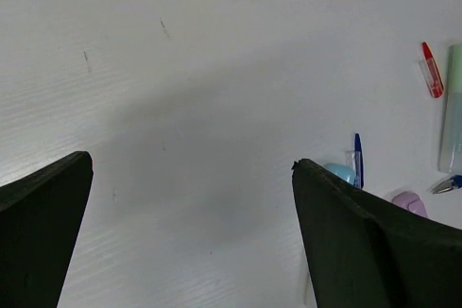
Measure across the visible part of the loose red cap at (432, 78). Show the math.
Real size: about 5.2 cm
Endpoints: (420, 43), (440, 98)
Apparent size = sqrt((440 - 420)^2 + (98 - 43)^2) = 59 px
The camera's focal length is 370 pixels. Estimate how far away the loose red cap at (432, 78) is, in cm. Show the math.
Depth = focal length * real size / apparent size = 370 * 5.2 / 59 = 32.6 cm
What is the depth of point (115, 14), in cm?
28.5
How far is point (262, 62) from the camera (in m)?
0.31
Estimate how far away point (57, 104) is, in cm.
27.4
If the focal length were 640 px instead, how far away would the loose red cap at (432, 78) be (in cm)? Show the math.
Depth = focal length * real size / apparent size = 640 * 5.2 / 59 = 56.4 cm
